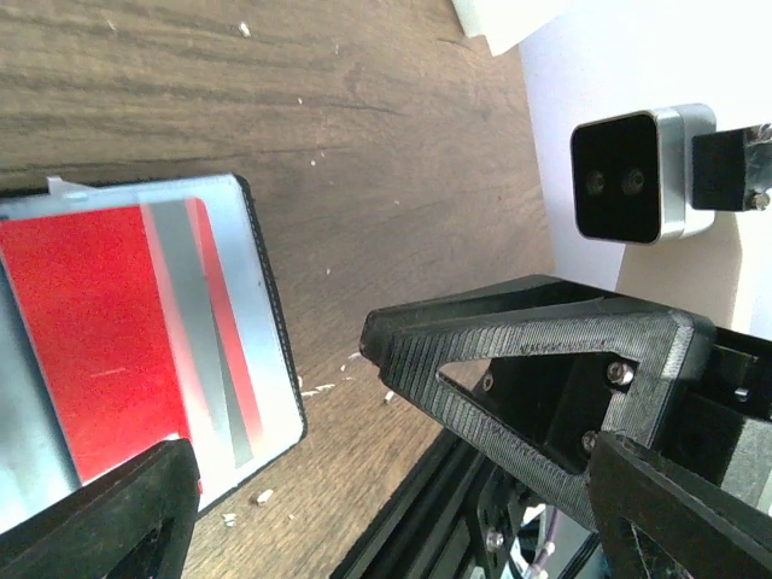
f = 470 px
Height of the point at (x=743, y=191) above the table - 15 cm.
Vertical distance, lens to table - 14 cm.
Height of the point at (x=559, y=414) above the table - 10 cm.
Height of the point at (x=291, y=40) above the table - 0 cm.
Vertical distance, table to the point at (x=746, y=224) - 16 cm.
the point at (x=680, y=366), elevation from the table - 14 cm.
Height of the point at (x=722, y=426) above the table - 14 cm.
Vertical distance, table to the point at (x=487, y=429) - 9 cm.
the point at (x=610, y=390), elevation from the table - 12 cm.
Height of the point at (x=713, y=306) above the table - 15 cm.
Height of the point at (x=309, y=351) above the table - 0 cm.
